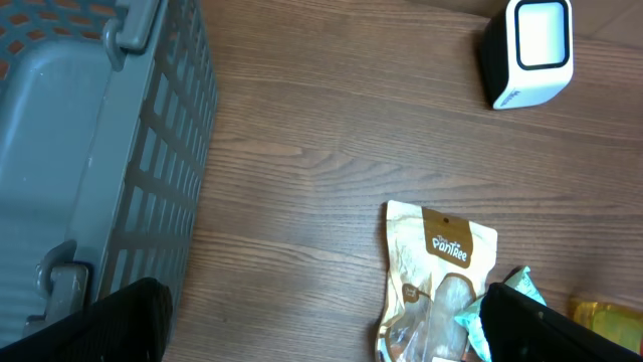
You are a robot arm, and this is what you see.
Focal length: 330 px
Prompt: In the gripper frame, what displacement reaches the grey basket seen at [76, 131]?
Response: 0.292 m to the left, 0.042 m down, 0.299 m forward.

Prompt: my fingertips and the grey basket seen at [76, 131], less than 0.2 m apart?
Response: Nope.

